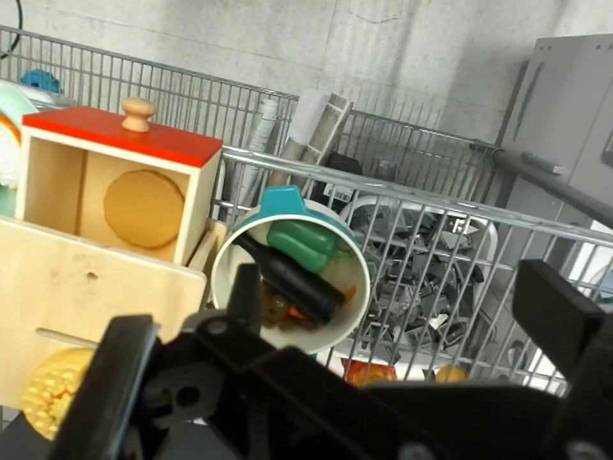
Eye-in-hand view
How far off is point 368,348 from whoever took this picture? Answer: Roughly 1.01 m.
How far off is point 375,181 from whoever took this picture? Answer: Roughly 0.41 m.
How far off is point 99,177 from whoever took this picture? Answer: Roughly 0.38 m.
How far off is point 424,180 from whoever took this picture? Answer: Roughly 1.03 m.
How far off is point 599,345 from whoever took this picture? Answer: Roughly 0.10 m.
